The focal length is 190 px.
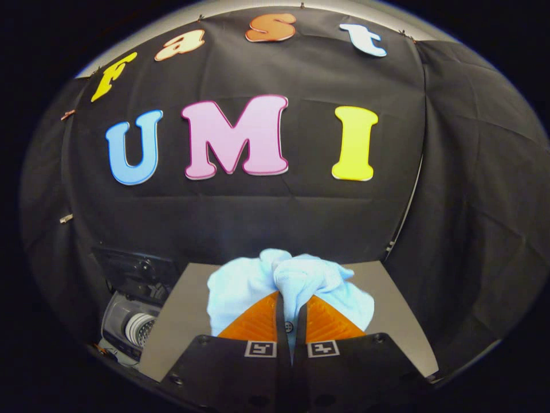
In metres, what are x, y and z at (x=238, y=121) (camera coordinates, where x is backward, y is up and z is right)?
(-0.534, 0.310, -0.123)

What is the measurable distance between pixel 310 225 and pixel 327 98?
509 millimetres

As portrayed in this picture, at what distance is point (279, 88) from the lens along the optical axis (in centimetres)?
49.3

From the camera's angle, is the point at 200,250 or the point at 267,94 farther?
the point at 200,250

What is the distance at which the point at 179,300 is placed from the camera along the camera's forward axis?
0.269 meters

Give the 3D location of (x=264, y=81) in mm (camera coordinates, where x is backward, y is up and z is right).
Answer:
(-484, 467, -48)

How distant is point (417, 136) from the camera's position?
52.4cm

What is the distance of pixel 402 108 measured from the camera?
488 mm

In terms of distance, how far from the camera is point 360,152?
56.2 centimetres

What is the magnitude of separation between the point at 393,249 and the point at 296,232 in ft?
1.470

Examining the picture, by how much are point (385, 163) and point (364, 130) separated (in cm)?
15.4

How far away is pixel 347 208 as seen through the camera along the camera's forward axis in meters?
0.632

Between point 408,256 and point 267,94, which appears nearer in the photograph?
point 267,94

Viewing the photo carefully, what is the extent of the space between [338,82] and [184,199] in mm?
709

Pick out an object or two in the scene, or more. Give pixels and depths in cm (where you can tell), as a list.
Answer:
- bunched pale blue cloth (294, 281)
- grey table (179, 332): 20.9 cm
- small washing machine (131, 327)

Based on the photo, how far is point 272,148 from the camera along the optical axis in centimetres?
56.6

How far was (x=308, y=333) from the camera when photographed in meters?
0.080
